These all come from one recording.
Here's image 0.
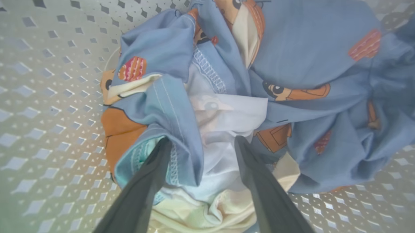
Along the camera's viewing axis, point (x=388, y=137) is 0.090 m out.
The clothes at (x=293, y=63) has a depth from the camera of 0.106 m.
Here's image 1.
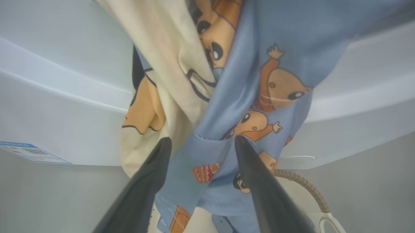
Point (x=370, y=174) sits 0.430 m from the camera.
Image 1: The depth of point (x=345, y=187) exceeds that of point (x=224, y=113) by 0.307 m.
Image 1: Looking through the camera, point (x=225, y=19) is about 0.074 m away.
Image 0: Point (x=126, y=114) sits 0.095 m from the camera.
